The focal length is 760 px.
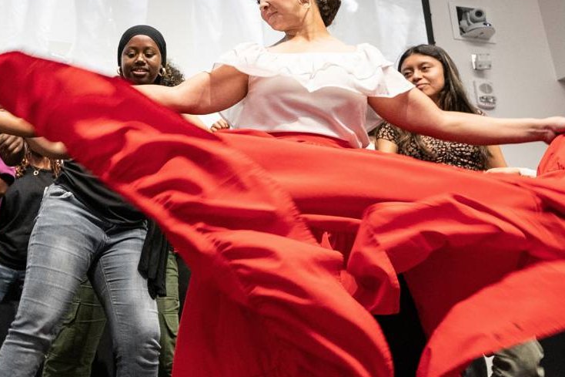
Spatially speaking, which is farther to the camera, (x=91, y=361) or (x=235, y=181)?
(x=91, y=361)

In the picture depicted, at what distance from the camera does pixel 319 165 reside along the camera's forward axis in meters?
1.51

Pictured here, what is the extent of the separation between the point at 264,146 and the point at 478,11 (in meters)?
4.22

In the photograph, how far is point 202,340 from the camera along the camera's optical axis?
153 centimetres

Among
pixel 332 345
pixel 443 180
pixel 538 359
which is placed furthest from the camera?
pixel 538 359

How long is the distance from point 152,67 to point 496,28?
12.4 feet

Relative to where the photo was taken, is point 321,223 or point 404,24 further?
point 404,24

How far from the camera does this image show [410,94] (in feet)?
5.72

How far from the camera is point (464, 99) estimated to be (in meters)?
2.66

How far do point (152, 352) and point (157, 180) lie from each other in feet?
2.66

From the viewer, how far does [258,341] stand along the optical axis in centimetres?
146

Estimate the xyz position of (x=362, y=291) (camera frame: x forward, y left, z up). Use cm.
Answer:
(138, -14, -19)

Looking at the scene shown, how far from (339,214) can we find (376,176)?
0.35ft

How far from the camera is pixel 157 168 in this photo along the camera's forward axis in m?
1.41

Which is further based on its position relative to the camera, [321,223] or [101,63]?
[101,63]

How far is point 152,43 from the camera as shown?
234cm

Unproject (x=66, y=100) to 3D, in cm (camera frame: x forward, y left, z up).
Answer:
(143, 41, 16)

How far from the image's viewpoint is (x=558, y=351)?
8.82 ft

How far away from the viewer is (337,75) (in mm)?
1665

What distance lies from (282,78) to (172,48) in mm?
2974

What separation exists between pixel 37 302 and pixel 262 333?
0.82 m

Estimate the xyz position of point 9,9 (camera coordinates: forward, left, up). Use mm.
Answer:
(4207, 1518, 989)

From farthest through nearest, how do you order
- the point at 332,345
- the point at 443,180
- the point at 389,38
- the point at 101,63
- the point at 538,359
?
1. the point at 389,38
2. the point at 101,63
3. the point at 538,359
4. the point at 443,180
5. the point at 332,345
